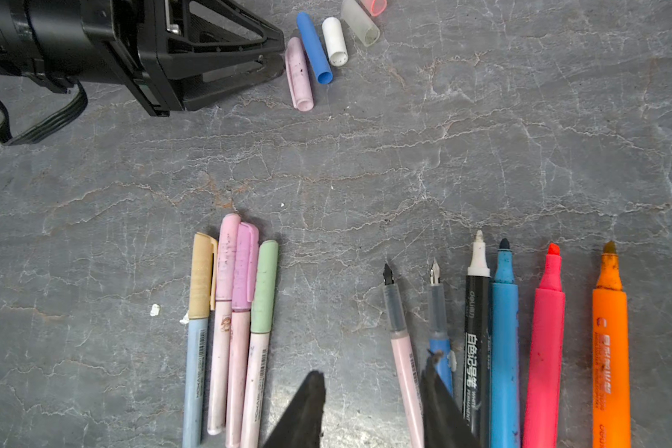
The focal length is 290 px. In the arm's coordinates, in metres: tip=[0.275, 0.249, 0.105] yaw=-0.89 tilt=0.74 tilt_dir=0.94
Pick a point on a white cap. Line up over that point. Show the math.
White cap: pixel (331, 26)
Where the gripper would land: (398, 351)
Gap right in the image ≈ -0.047 m
Gap up in the image ≈ 0.220 m
Image right, in the arm's axes = (cos(yaw), sin(yaw)) = (cos(-0.89), sin(-0.89)) = (0.629, -0.777)
Image up, in the arm's axes = (-sin(yaw), cos(yaw)) = (0.777, 0.629)
Move = gap right × image right + gap up × image up = -0.047 × (0.629, -0.777) + 0.220 × (0.777, 0.629) = (0.141, 0.175) m
New position = tip + move = (0.275, 0.249) + (0.141, 0.175) = (0.416, 0.424) m
Length of the move = √(0.141² + 0.175²) = 0.225 m
Lined up before the move (within 0.02 m)? 0.225 ≥ 0.02, so no
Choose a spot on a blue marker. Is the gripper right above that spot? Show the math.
Blue marker: pixel (506, 441)
Where the gripper would land: (398, 351)
Gap right in the image ≈ 0.056 m
Gap up in the image ≈ -0.039 m
Image right, in the arm's axes = (cos(yaw), sin(yaw)) = (cos(-0.89), sin(-0.89)) = (0.629, -0.777)
Image up, in the arm's axes = (-sin(yaw), cos(yaw)) = (0.777, 0.629)
Move = gap right × image right + gap up × image up = 0.056 × (0.629, -0.777) + (-0.039) × (0.777, 0.629) = (0.005, -0.068) m
New position = tip + move = (0.275, 0.249) + (0.005, -0.068) = (0.280, 0.181) m
Length of the move = √(0.005² + (-0.068)²) = 0.068 m
Lined up (within 0.02 m)? 0.068 ≥ 0.02, so no
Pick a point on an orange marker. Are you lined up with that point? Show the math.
Orange marker: pixel (611, 366)
Where the gripper would land: (398, 351)
Gap right in the image ≈ 0.110 m
Gap up in the image ≈ -0.003 m
Image right, in the arm's axes = (cos(yaw), sin(yaw)) = (cos(-0.89), sin(-0.89)) = (0.629, -0.777)
Image up, in the arm's axes = (-sin(yaw), cos(yaw)) = (0.777, 0.629)
Move = gap right × image right + gap up × image up = 0.110 × (0.629, -0.777) + (-0.003) × (0.777, 0.629) = (0.067, -0.087) m
New position = tip + move = (0.275, 0.249) + (0.067, -0.087) = (0.342, 0.162) m
Length of the move = √(0.067² + (-0.087)²) = 0.110 m
Lined up (within 0.02 m)? 0.110 ≥ 0.02, so no
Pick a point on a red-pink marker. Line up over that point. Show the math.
Red-pink marker: pixel (548, 308)
Where the gripper would land: (398, 351)
Gap right in the image ≈ 0.084 m
Gap up in the image ≈ 0.024 m
Image right, in the arm's axes = (cos(yaw), sin(yaw)) = (cos(-0.89), sin(-0.89)) = (0.629, -0.777)
Image up, in the arm's axes = (-sin(yaw), cos(yaw)) = (0.777, 0.629)
Move = gap right × image right + gap up × image up = 0.084 × (0.629, -0.777) + 0.024 × (0.777, 0.629) = (0.071, -0.050) m
New position = tip + move = (0.275, 0.249) + (0.071, -0.050) = (0.346, 0.199) m
Length of the move = √(0.071² + (-0.050)²) = 0.087 m
Lined up before the move (within 0.02 m)? 0.087 ≥ 0.02, so no
